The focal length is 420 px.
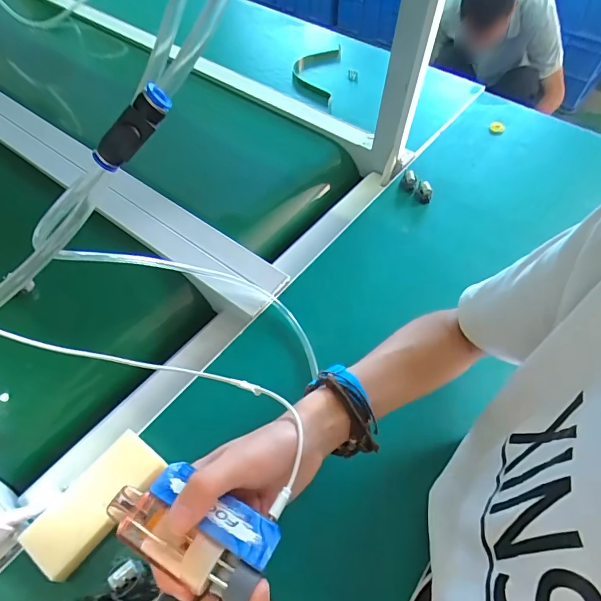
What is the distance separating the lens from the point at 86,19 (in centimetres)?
99.1

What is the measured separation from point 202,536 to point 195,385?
0.837 feet

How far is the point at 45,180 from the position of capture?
0.661 m

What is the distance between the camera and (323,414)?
311mm

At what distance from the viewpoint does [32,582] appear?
1.185ft

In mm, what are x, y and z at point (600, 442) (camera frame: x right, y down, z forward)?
(161, 76, 224)

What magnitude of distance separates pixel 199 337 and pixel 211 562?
0.342m

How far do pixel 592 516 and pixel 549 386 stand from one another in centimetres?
9.7

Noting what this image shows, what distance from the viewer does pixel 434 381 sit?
1.301ft

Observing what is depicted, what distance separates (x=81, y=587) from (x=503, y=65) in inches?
59.65

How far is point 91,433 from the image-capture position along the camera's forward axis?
463 mm

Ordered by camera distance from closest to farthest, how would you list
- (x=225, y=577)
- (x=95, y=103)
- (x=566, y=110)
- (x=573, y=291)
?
(x=225, y=577)
(x=573, y=291)
(x=95, y=103)
(x=566, y=110)

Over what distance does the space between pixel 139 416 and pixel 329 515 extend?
22.7 centimetres

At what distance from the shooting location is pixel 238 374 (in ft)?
1.577

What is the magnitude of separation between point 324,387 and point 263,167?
605 millimetres

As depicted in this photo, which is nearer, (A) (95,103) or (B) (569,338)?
(B) (569,338)

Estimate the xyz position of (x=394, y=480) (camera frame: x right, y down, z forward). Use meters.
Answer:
(0.093, 0.177, 0.411)

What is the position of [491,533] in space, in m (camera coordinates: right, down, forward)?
(0.128, 0.156, 0.280)

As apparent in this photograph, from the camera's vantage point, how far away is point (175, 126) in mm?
800

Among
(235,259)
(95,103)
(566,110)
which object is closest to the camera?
(235,259)

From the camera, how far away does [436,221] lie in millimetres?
648

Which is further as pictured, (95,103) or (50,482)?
(95,103)

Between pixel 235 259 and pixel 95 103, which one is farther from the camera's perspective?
pixel 95 103
